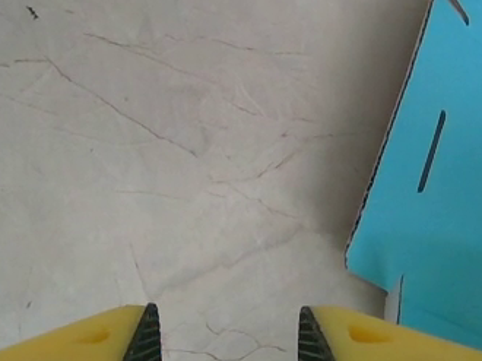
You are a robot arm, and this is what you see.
To bring the tool in line with the cut-out near (x=441, y=120), nudge it right.
Only counting the approach direction, the cut-out near (x=441, y=120) is forward of the fingertip plane by six inches.
